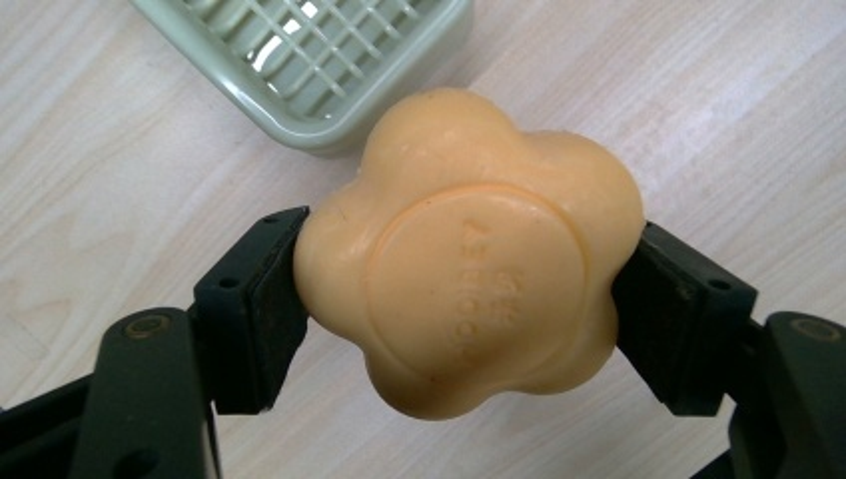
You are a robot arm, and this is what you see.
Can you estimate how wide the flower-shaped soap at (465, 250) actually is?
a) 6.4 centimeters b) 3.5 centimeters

a

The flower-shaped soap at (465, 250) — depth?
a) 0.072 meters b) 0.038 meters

a

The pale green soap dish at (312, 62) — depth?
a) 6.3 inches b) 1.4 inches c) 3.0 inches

a

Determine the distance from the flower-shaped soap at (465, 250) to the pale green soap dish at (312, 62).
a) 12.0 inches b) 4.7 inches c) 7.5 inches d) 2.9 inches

b

